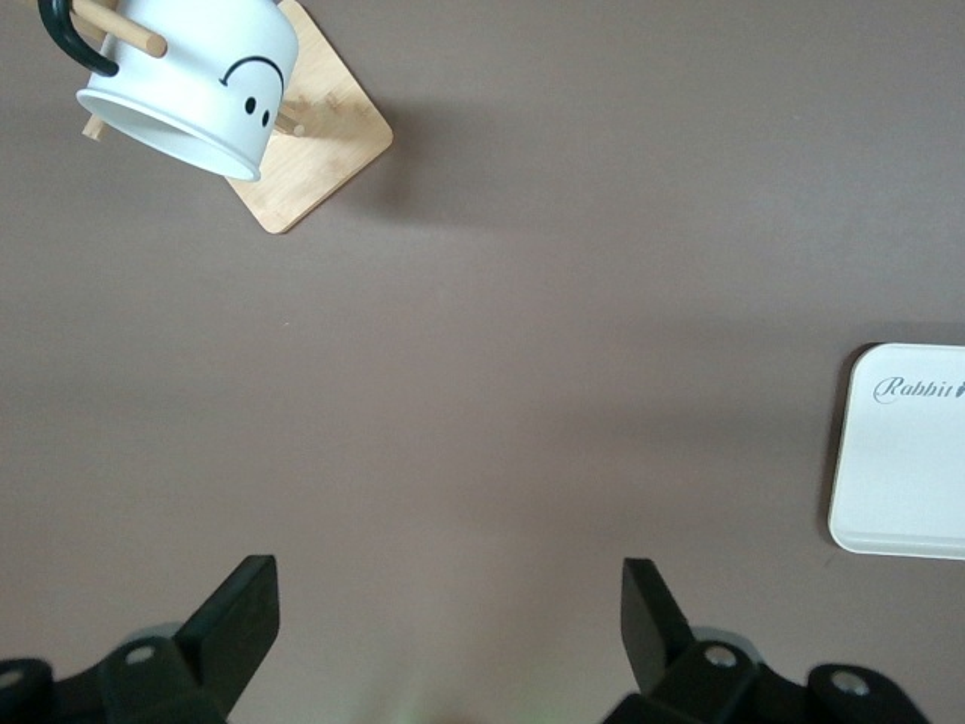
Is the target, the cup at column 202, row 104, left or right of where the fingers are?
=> left
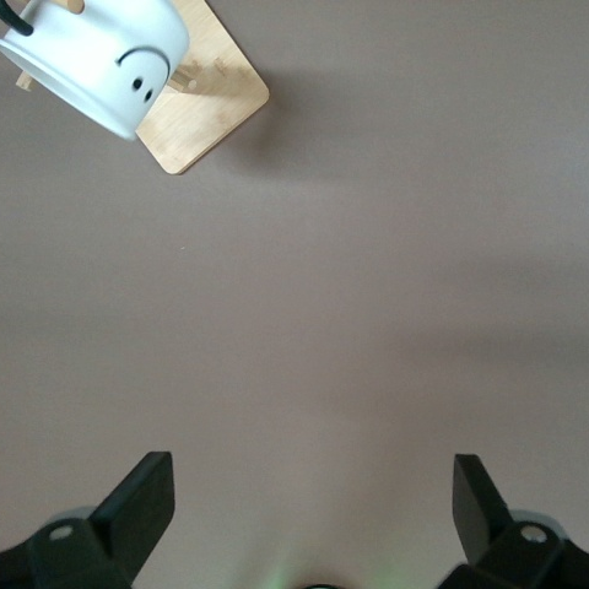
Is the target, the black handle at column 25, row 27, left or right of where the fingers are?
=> left
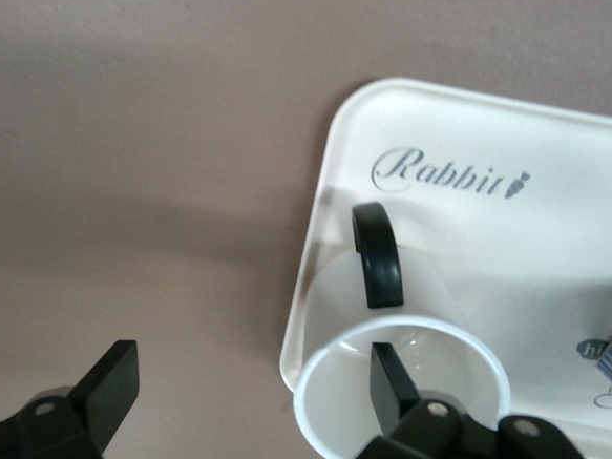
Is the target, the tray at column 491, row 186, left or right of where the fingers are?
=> right
